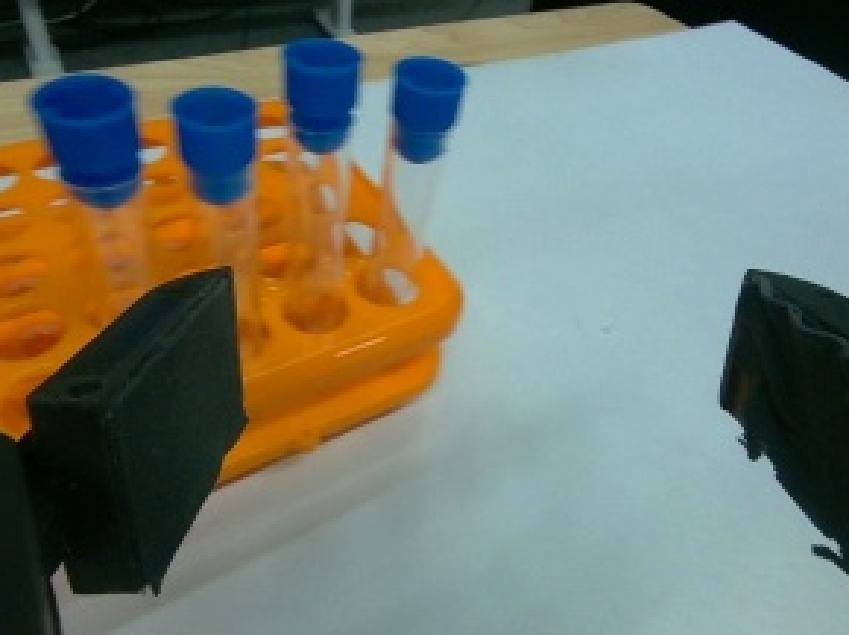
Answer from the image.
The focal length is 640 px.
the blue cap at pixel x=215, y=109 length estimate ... 1 in
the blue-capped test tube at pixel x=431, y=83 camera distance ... 5 in
